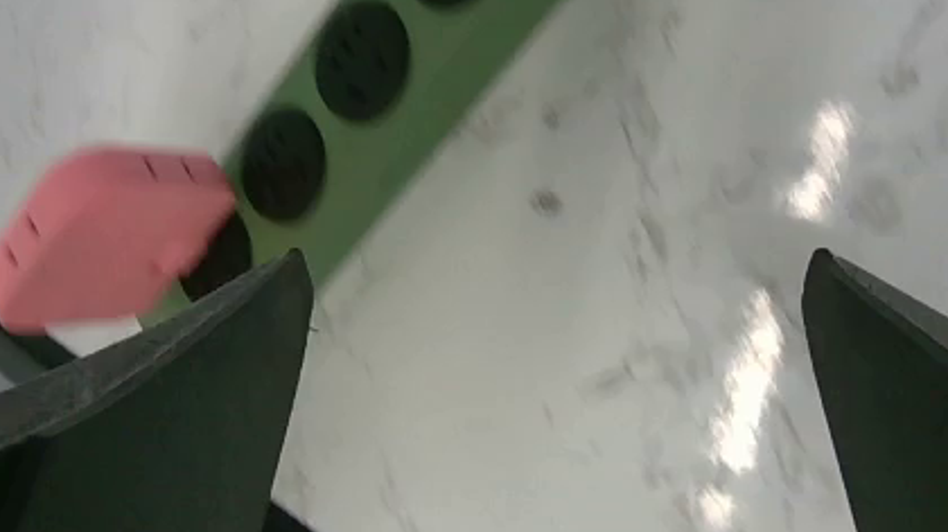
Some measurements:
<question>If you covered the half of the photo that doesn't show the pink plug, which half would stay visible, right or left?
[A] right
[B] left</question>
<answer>[B] left</answer>
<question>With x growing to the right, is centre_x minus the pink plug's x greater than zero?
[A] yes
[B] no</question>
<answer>[A] yes</answer>
